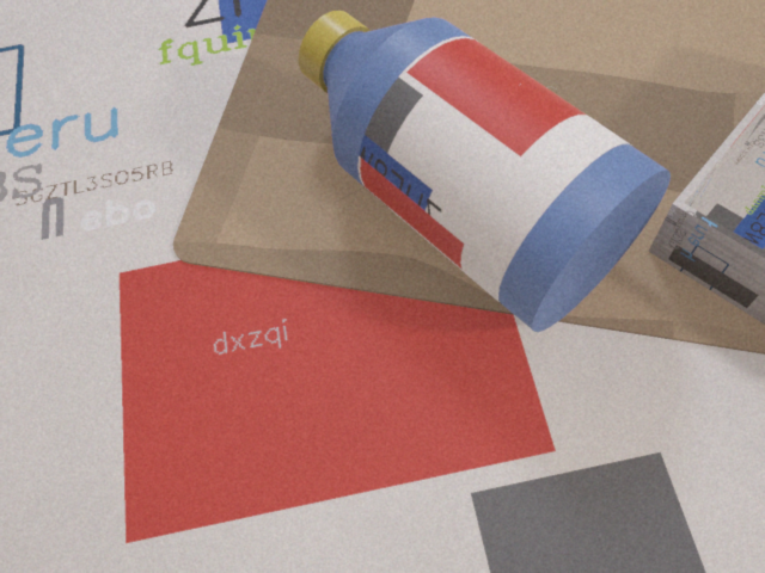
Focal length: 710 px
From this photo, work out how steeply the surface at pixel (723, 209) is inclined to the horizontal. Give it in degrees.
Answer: 0 deg
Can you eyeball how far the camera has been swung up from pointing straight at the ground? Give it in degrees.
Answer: 27 deg
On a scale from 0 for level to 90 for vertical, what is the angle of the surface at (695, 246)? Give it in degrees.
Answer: 90 deg
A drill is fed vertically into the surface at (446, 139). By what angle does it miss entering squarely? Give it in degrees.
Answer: 29 deg
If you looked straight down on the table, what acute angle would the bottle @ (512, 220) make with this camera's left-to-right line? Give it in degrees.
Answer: 47 deg
